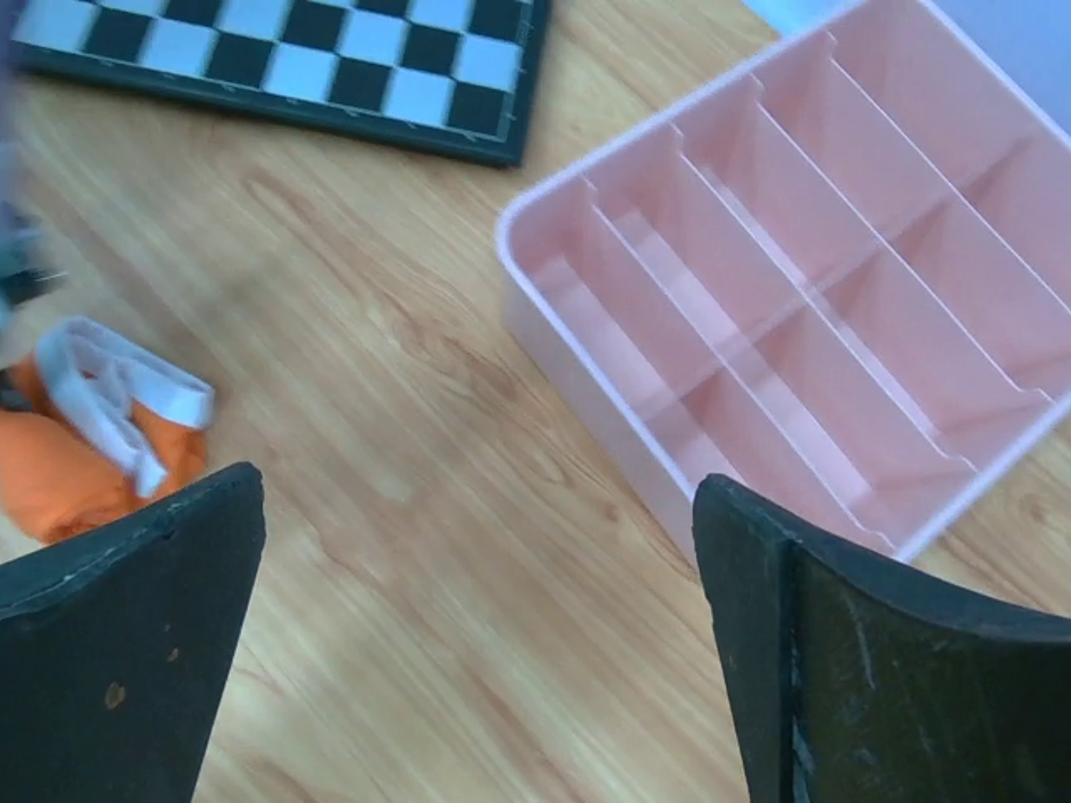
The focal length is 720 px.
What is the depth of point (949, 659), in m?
0.062
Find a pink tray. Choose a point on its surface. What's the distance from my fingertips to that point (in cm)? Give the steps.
Where the fingertips would meet: at (477, 484), depth ≈ 14.9 cm
Pink tray: at (840, 275), depth ≈ 39.3 cm
Forward = object depth − fingertip depth = 39.3 − 14.9 = 24.4 cm
Right of the fingertips ≈ 18.9 cm
Down from the fingertips ≈ -8.5 cm
Total distance = √(forward² + right² + down²) = √(24.4² + 18.9² + (-8.5)²) = 32.0 cm
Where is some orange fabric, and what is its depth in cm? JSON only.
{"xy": [62, 489], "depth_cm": 32.0}
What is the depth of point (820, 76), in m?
0.417
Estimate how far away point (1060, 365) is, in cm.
37.1
